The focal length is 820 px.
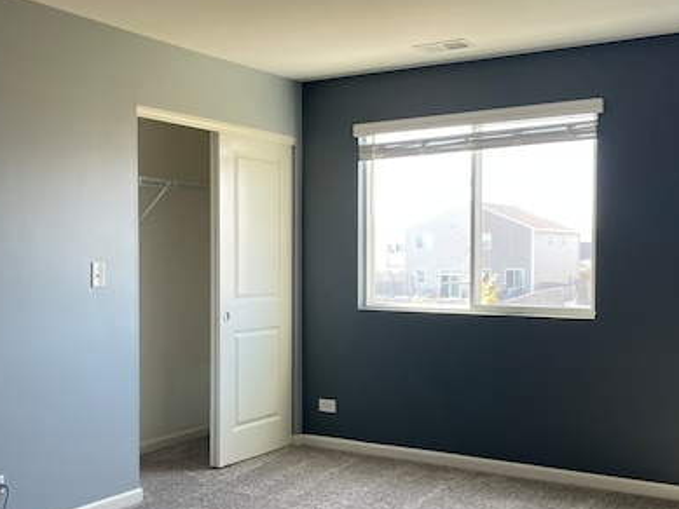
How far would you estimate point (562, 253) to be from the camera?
4.68m

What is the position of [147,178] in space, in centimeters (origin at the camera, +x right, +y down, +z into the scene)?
(-124, -49, 526)

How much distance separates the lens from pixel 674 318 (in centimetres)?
432

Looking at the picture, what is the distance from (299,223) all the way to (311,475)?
5.59 ft

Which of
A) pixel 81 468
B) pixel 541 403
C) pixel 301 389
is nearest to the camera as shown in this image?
pixel 81 468

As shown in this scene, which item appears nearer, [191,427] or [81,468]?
[81,468]

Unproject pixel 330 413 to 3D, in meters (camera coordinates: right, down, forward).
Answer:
(-0.06, 1.07, 5.42)

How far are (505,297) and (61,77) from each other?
2.72 m

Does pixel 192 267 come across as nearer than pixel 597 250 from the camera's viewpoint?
No

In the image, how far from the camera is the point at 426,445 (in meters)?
5.06

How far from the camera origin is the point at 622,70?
4491 mm

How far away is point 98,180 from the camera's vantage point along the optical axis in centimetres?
401

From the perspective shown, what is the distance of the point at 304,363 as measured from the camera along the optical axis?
553cm

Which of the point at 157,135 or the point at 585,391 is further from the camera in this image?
the point at 157,135

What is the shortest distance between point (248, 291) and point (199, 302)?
2.94 feet

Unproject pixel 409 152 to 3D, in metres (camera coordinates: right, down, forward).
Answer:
(0.43, -0.63, 5.16)

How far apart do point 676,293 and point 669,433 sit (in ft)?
2.42

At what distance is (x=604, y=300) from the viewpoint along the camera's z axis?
4.51 m

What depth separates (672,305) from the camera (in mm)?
4326

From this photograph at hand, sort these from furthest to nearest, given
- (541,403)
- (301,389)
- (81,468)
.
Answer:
(301,389) → (541,403) → (81,468)

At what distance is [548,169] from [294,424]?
7.69 feet

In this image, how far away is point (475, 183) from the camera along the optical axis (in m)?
4.95

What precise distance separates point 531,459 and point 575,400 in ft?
1.46
